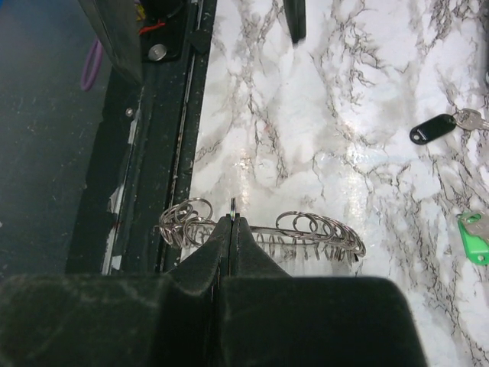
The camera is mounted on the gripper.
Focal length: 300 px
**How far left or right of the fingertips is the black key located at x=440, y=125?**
21.5 centimetres right, more or less.

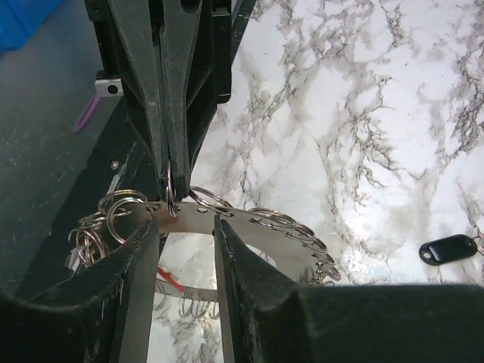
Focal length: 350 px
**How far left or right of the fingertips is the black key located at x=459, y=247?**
24.4 centimetres right, more or less.

